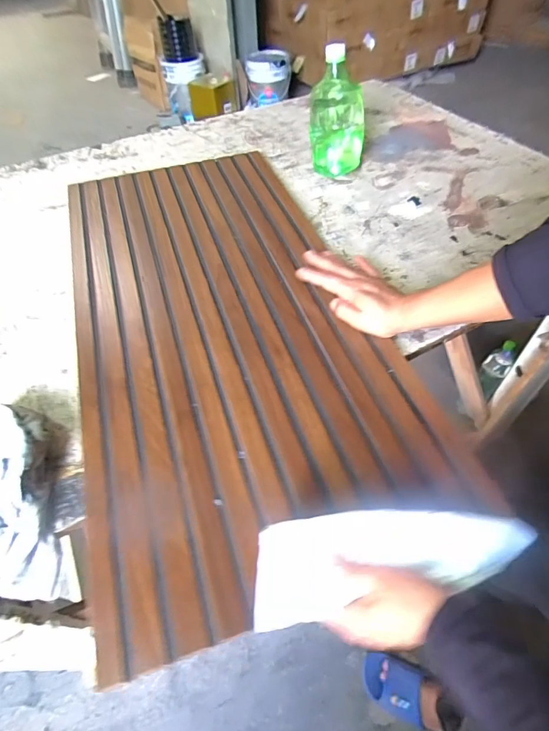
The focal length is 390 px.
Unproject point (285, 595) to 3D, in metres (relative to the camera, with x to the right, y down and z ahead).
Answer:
(0.009, 0.186, 0.318)

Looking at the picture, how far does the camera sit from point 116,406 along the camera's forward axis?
1.416 ft

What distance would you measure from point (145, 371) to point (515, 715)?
425 millimetres

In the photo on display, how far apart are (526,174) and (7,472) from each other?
3.127ft

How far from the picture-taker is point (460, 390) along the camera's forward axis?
51.99 inches

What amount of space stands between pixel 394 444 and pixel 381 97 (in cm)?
95.0

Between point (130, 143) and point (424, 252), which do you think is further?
point (130, 143)

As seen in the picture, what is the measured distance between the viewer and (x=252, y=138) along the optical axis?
85.6 cm

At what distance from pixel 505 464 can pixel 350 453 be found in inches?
48.86

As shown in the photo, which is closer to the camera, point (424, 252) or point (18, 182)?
point (424, 252)

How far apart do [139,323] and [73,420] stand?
14.6cm

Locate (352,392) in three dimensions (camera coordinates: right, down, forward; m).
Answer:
(0.089, 0.031, 0.449)

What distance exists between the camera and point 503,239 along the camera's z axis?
2.067ft

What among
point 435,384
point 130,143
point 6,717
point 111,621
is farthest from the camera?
point 435,384

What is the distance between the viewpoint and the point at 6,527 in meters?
0.350

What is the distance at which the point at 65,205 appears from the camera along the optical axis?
71.2cm

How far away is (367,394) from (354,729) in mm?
898

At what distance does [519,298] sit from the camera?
0.340 meters

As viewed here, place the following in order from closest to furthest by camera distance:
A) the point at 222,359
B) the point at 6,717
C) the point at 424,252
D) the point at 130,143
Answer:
the point at 222,359 → the point at 424,252 → the point at 130,143 → the point at 6,717

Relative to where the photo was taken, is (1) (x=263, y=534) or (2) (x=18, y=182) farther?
(2) (x=18, y=182)

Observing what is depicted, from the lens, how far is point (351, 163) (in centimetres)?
75.0

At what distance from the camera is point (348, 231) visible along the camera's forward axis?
0.650 metres

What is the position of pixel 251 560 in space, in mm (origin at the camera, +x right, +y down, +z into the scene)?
(-20, 168, 339)
